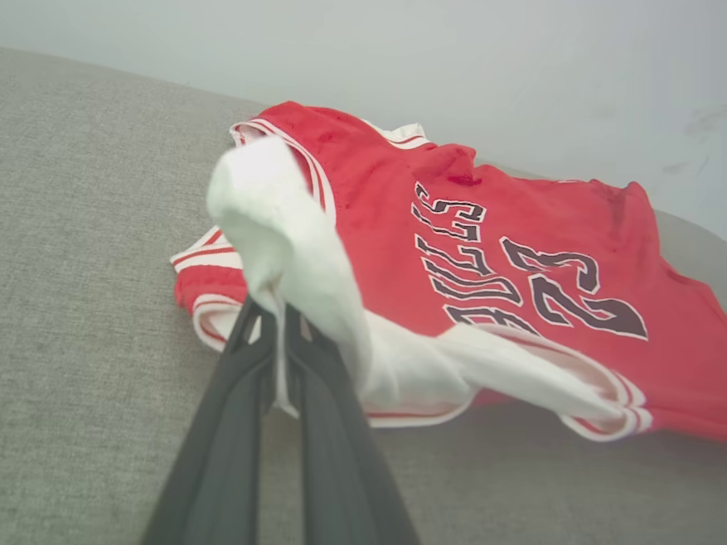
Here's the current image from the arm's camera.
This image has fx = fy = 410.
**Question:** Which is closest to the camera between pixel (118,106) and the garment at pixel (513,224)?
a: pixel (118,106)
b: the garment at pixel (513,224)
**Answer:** a: pixel (118,106)

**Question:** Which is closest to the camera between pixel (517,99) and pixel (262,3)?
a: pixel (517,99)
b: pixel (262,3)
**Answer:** b: pixel (262,3)

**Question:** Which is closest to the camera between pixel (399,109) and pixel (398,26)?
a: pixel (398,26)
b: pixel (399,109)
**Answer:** a: pixel (398,26)

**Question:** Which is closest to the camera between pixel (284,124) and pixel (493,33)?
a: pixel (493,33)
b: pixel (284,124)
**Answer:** b: pixel (284,124)

